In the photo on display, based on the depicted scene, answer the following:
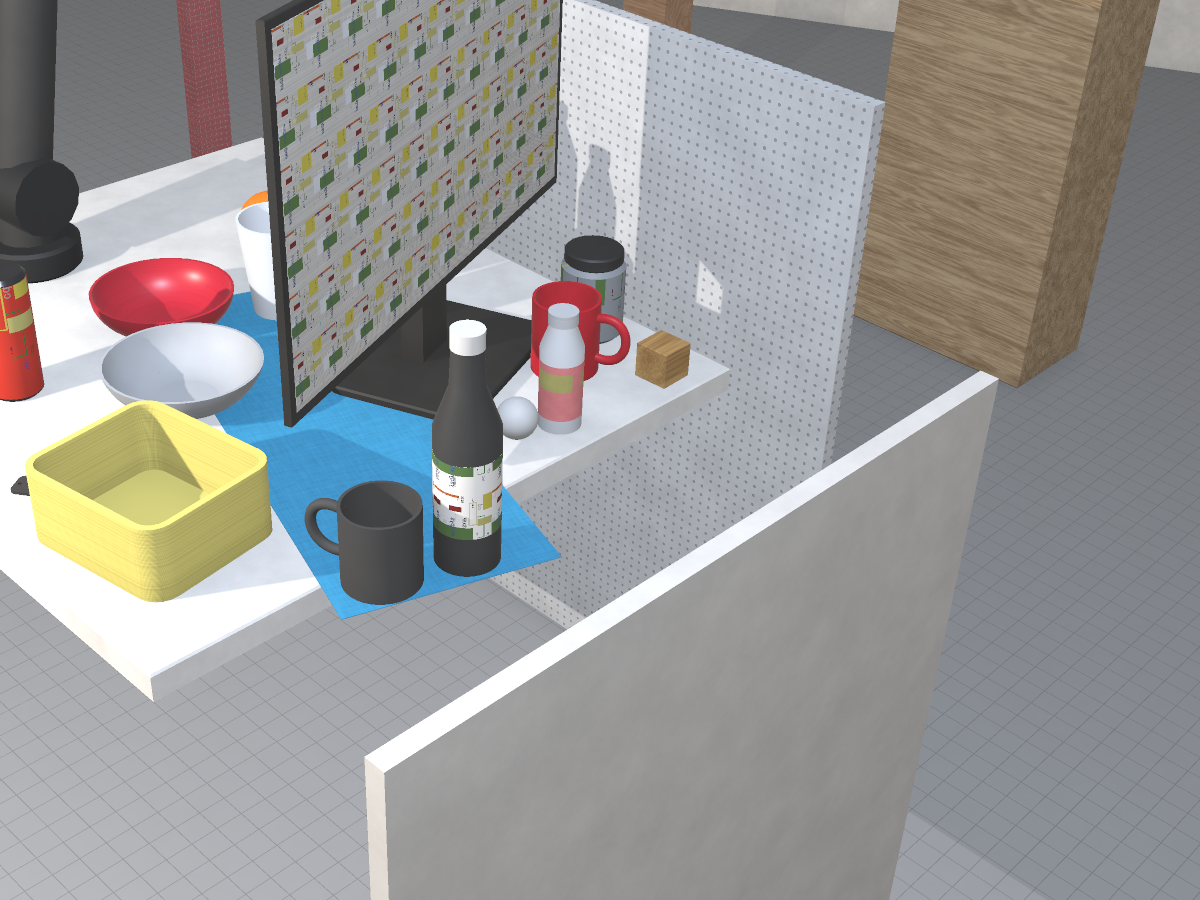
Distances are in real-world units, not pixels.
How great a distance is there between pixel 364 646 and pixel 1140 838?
3.691 feet

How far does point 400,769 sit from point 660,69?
109.2cm

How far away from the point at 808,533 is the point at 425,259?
50.7cm

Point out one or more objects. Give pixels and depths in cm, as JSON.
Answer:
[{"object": "monitor", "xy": [399, 183], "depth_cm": 152.7}, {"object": "ball", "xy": [518, 417], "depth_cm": 158.2}]

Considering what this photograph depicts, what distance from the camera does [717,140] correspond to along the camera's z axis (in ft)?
6.219

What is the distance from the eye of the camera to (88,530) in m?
1.376

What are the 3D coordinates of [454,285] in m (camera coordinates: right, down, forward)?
(-0.168, -0.190, 1.876)

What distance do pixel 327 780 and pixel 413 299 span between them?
2.775 ft

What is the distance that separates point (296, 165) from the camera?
134.1 cm

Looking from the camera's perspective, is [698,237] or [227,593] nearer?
[227,593]

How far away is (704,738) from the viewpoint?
1.378 metres

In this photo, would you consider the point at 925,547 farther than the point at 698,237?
No

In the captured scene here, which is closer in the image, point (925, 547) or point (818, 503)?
point (818, 503)

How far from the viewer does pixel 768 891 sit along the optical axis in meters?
1.624

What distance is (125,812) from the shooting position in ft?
6.980

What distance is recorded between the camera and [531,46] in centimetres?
174.4

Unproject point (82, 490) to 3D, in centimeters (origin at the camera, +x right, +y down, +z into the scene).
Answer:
(-46.8, 3.7, 147.2)

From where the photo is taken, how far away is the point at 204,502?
4.490 ft
